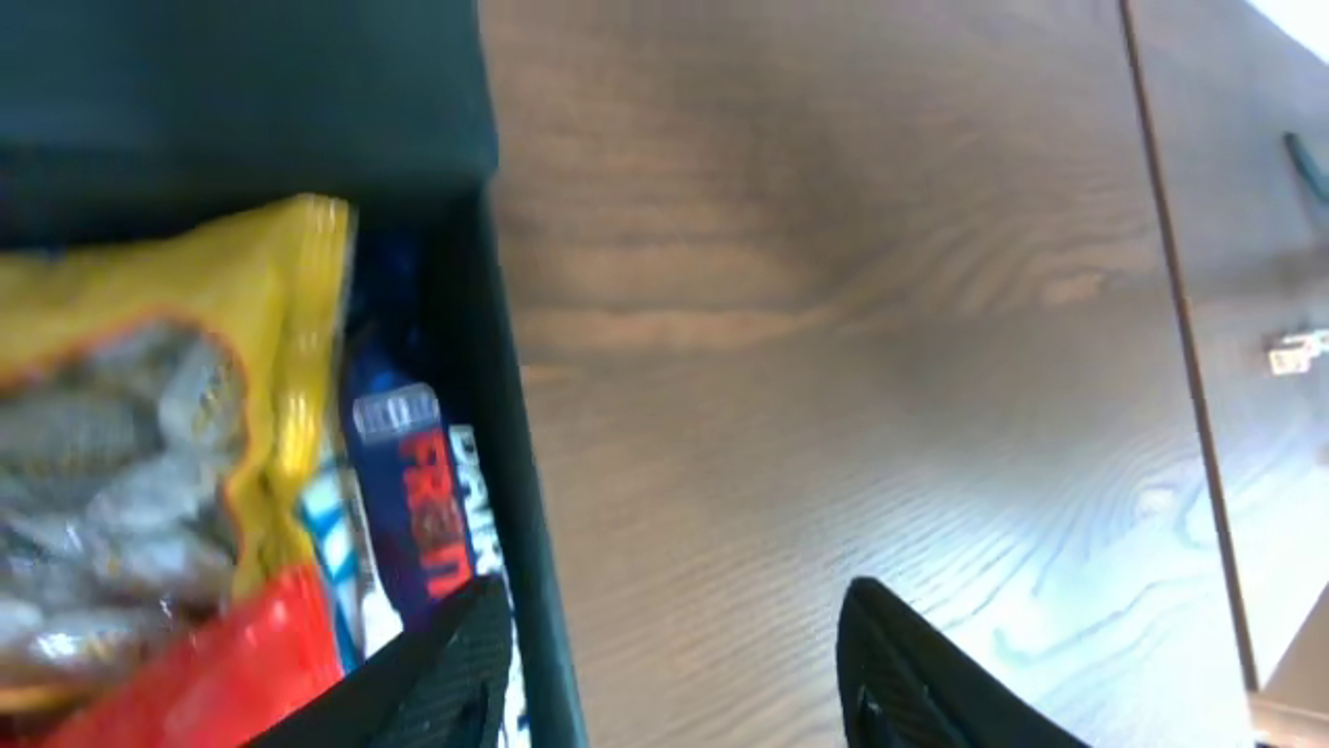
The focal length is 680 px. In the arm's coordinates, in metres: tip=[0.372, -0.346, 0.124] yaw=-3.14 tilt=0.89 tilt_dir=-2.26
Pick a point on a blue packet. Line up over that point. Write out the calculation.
Blue packet: pixel (416, 518)
Where the gripper would land: (388, 551)
Gap right in the image ≈ -0.015 m (measured in the arm's xy plane; from this camera angle, the point appears right of the landing spot)
Gap up in the image ≈ 0.012 m
Image right, in the arm's axes = (cos(yaw), sin(yaw)) = (cos(-3.14), sin(-3.14)) = (-1.000, -0.002)
Image up, in the arm's axes = (-sin(yaw), cos(yaw)) = (0.002, -1.000)
Move = gap right × image right + gap up × image up = -0.015 × (-1.000, -0.002) + 0.012 × (0.002, -1.000) = (0.015, -0.012) m
New position = tip + move = (0.372, -0.346) + (0.015, -0.012) = (0.387, -0.358) m
Distance to move = √(0.015² + (-0.012)²) = 0.019 m
Lined up before the move (within 0.02 m)? 0.019 < 0.02, so yes
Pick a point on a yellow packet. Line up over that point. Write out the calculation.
Yellow packet: pixel (248, 331)
Where the gripper would land: (388, 551)
Gap right in the image ≈ -0.048 m
Gap up in the image ≈ 0.046 m
Image right, in the arm's axes = (cos(yaw), sin(yaw)) = (cos(-3.14), sin(-3.14)) = (-1.000, -0.002)
Image up, in the arm's axes = (-sin(yaw), cos(yaw)) = (0.002, -1.000)
Move = gap right × image right + gap up × image up = -0.048 × (-1.000, -0.002) + 0.046 × (0.002, -1.000) = (0.048, -0.046) m
New position = tip + move = (0.372, -0.346) + (0.048, -0.046) = (0.420, -0.392) m
Distance to move = √(0.048² + (-0.046)²) = 0.066 m
Lined up before the move (within 0.02 m)? 0.066 ≥ 0.02, so no
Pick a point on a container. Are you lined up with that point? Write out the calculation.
Container: pixel (503, 416)
Where the gripper would land: (388, 551)
Gap right in the image ≈ 0.002 m
Gap up in the image ≈ 0.034 m
Image right, in the arm's axes = (cos(yaw), sin(yaw)) = (cos(-3.14), sin(-3.14)) = (-1.000, -0.002)
Image up, in the arm's axes = (-sin(yaw), cos(yaw)) = (0.002, -1.000)
Move = gap right × image right + gap up × image up = 0.002 × (-1.000, -0.002) + 0.034 × (0.002, -1.000) = (-0.002, -0.034) m
New position = tip + move = (0.372, -0.346) + (-0.002, -0.034) = (0.370, -0.380) m
Distance to move = √((-0.002)² + (-0.034)²) = 0.034 m
Lined up (within 0.02 m)? 0.034 ≥ 0.02, so no
